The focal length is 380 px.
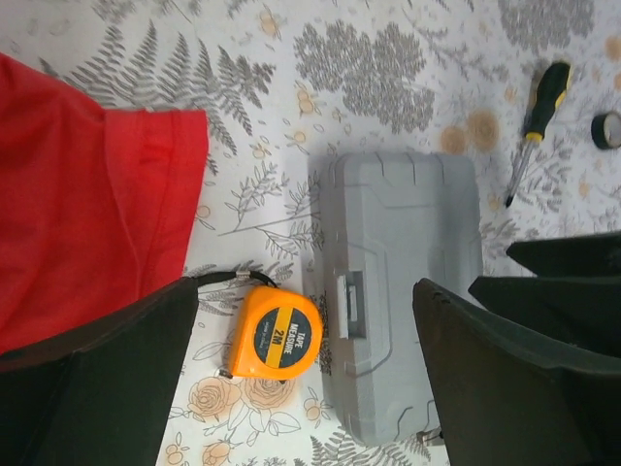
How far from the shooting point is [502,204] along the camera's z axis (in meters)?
0.357

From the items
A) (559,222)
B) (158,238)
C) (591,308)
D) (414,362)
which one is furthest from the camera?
(559,222)

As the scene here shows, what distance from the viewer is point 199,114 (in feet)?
0.773

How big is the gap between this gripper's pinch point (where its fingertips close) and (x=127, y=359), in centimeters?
7.2

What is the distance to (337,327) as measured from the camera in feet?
0.826

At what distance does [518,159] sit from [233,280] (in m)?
0.298

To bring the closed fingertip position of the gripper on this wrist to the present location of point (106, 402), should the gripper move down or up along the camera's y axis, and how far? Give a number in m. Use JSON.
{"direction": "down", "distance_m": 0.018}

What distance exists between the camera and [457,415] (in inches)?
4.14

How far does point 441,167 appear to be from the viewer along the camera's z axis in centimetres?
27.1

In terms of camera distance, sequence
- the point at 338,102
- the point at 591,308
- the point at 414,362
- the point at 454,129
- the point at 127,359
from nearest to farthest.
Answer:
the point at 127,359 → the point at 591,308 → the point at 414,362 → the point at 338,102 → the point at 454,129

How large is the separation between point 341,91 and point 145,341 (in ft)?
0.795

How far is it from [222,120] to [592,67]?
42.3 cm

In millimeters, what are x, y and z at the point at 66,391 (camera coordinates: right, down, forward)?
(-46, 29, 69)

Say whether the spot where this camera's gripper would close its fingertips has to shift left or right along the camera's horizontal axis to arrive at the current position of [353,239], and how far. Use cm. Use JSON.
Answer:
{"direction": "right", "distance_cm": 3.0}

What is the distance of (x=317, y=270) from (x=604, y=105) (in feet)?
1.311

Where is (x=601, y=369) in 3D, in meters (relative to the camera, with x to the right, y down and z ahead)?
(0.048, 0.022, 0.063)

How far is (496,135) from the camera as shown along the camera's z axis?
0.355m

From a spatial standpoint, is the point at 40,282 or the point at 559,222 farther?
the point at 559,222

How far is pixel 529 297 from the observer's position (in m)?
0.207

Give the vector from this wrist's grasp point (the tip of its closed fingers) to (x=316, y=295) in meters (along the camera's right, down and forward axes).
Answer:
(0.007, 0.024, 0.130)

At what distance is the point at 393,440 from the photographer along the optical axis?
252 millimetres

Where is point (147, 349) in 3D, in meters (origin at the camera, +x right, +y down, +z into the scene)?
(-0.045, 0.031, 0.103)

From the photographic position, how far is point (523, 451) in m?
0.075

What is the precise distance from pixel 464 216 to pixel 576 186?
21.9 centimetres

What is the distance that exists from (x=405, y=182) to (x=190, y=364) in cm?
18.6

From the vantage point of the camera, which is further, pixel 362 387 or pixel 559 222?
pixel 559 222

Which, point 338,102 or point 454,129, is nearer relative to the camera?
point 338,102
